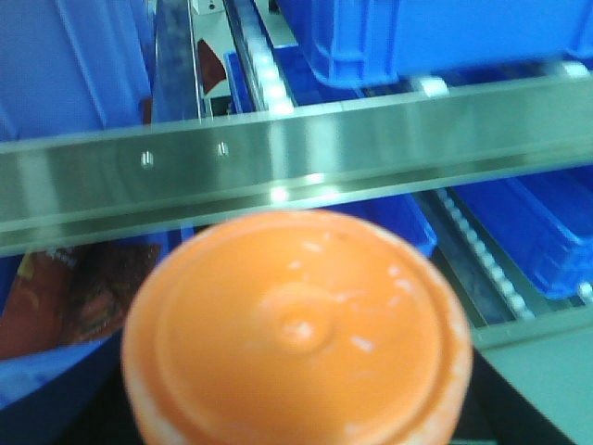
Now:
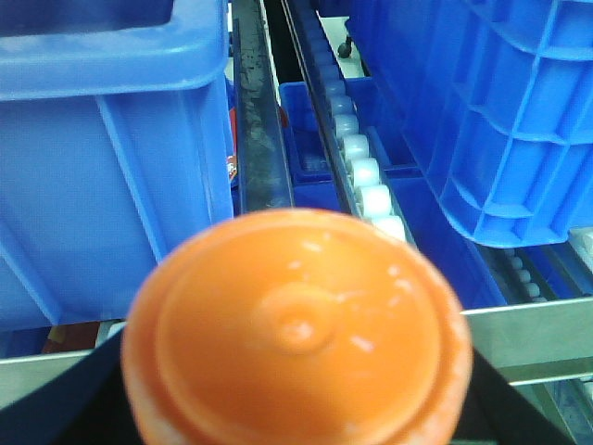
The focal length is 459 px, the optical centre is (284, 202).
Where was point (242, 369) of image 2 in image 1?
moved
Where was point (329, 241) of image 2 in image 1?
moved
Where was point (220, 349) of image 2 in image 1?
moved
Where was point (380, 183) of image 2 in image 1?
[272, 64]
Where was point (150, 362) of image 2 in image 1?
on the gripper
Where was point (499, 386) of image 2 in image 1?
on the gripper
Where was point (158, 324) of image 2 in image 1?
on the gripper
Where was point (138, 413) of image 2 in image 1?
on the gripper
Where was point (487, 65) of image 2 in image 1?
out of view
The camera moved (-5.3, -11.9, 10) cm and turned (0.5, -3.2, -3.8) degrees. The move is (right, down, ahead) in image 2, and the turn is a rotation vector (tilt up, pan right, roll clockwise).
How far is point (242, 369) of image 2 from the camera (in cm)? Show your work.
Match in image 1: it moved, so can't triangulate
Depth ≈ 7.2 cm
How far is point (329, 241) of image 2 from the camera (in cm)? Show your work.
Match in image 1: it moved, so can't triangulate
Depth ≈ 8.6 cm
